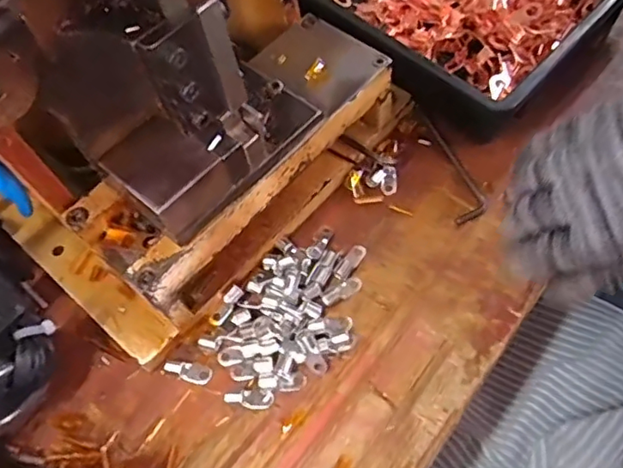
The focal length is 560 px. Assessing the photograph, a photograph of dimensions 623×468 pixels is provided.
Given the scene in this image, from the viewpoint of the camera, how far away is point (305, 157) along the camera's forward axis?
0.399 m

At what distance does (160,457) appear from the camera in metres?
0.376

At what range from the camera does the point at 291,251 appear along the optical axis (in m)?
0.434

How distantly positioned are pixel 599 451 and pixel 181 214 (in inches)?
14.90

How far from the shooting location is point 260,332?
39.7 cm

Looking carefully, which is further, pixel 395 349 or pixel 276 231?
pixel 276 231

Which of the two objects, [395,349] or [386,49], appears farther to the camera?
[386,49]

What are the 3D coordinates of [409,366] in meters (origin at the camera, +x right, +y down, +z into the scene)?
(0.068, 0.091, 0.386)

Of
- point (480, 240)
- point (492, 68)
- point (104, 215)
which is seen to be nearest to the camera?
point (104, 215)

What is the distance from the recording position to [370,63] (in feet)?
1.358

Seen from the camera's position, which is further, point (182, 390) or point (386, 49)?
point (386, 49)

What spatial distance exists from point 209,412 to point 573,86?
40.9 centimetres

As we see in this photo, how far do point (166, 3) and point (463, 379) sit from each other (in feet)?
0.943

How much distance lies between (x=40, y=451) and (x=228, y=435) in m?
0.124

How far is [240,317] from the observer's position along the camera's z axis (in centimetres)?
40.9

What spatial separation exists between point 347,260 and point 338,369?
8.1 cm

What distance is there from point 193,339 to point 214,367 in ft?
0.082

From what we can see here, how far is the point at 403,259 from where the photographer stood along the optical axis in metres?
0.425

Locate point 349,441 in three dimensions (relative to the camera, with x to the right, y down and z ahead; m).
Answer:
(0.025, 0.134, 0.363)

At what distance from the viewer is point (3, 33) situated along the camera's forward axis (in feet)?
0.798

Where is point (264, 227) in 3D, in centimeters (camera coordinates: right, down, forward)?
(-3.6, -0.5, 43.7)

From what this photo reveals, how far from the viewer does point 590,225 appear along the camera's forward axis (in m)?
0.243

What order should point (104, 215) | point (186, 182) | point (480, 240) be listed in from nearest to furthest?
point (186, 182) → point (104, 215) → point (480, 240)
